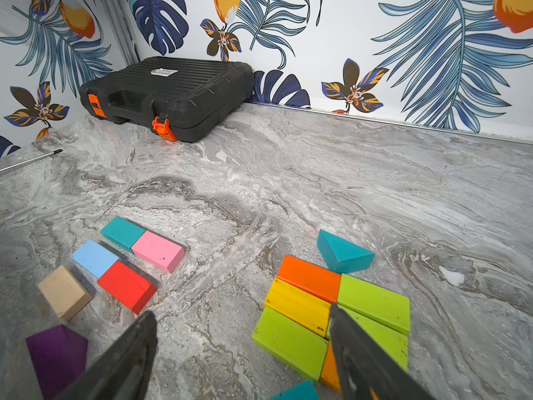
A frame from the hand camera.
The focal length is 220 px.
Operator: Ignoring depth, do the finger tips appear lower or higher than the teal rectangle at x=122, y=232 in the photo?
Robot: The finger tips are lower in the photo.
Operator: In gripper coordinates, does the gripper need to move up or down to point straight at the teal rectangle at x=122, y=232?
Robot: The gripper should go down.
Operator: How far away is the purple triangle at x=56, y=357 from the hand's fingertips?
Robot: That's about 8.2in.
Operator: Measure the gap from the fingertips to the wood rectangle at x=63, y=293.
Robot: About 10.2in.
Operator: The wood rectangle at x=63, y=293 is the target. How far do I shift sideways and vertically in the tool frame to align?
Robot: Move 8.0in left and 4.5in down.
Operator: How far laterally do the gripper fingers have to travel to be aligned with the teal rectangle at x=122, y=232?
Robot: 6.5in left, more or less.
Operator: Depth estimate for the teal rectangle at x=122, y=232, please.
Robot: It's roughly 11.7in from the lens.
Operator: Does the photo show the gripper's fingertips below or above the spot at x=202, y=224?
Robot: The gripper's fingertips appear below the spot at x=202, y=224 in the photo.
